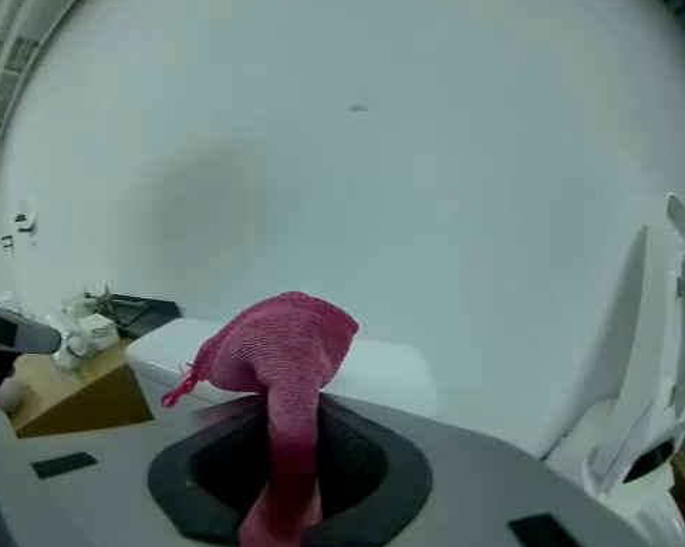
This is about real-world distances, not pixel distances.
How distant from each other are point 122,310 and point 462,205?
811 mm

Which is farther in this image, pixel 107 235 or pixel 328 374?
pixel 107 235

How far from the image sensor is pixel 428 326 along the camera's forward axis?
0.345 m

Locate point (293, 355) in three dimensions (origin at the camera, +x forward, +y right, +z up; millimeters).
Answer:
(88, -21, -36)

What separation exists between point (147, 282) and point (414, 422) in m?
0.604

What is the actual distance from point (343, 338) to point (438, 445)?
0.064 m

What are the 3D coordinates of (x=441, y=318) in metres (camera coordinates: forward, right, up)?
(0.341, 0.162, -0.071)

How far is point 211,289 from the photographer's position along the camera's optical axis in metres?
0.381

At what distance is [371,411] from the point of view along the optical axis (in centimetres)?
7.9

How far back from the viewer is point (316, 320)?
10.0cm

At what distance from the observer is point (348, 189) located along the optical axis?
1.065 ft

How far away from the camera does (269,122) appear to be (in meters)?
0.315

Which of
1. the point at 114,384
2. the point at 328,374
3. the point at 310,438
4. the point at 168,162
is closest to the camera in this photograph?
the point at 310,438

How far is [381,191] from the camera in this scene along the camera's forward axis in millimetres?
321

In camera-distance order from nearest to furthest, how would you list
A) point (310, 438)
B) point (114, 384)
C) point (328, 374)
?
point (310, 438)
point (328, 374)
point (114, 384)

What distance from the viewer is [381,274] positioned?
1.120 ft

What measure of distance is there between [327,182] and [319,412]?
0.318 m

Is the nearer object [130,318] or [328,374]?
[328,374]

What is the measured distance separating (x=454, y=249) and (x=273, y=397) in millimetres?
328

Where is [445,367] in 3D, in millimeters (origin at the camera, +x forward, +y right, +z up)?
(353, 187, -161)

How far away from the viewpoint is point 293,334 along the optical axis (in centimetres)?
9.2

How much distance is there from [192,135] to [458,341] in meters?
0.625

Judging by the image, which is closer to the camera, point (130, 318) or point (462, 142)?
point (462, 142)
